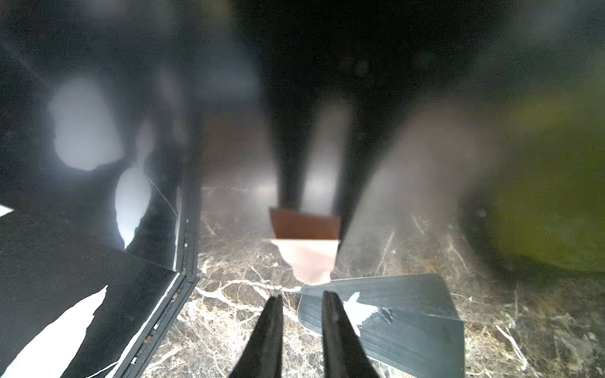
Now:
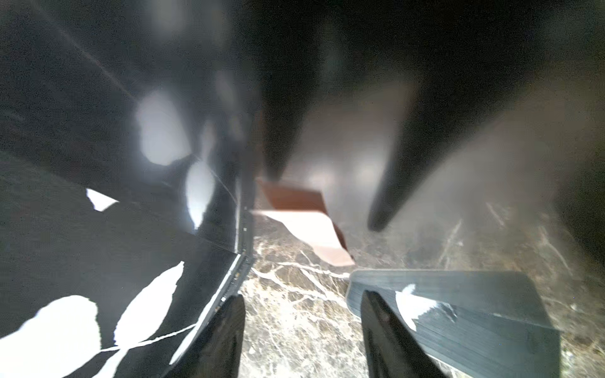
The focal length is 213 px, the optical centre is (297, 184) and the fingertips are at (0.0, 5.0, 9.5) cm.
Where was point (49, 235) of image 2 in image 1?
out of view
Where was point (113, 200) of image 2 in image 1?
[10, 210]
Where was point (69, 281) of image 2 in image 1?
out of view
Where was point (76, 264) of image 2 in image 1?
out of view
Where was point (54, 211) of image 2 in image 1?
out of view
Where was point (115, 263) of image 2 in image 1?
[6, 294]
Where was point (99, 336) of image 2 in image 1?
out of view
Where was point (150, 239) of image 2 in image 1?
[63, 259]
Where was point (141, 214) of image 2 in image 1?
[50, 228]
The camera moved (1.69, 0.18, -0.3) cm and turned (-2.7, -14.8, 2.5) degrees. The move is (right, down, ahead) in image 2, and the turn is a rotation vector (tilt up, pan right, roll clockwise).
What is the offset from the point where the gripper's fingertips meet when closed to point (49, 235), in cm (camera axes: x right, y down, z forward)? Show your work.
Same point in image 1: out of view, so can't triangulate
Estimated depth ~ 16.0 cm
Right of the camera = (x - centre x) * depth / focal length = (49 - 297) * 16.0 / 213 = -18.6 cm
Down from the camera = (y - centre y) * depth / focal length = (235 - 184) * 16.0 / 213 = 3.8 cm
From the fingertips = (right, down, depth) - fingertips = (-18.6, 3.8, 16.0) - (0.0, 5.0, 9.5) = (-18.6, -1.2, 6.5) cm
Is that point where the fingertips would close? no
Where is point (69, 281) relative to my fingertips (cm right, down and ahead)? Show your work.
Same point in image 1: out of view, so can't triangulate
Estimated depth ~ 18.2 cm
Right of the camera ~ -19.5 cm
Down from the camera ~ 7.9 cm
From the fingertips = (right, down, depth) - fingertips = (-19.5, 7.9, 18.2) - (0.0, 5.0, 9.5) = (-19.5, 2.9, 8.7) cm
Is that point where the fingertips would close? no
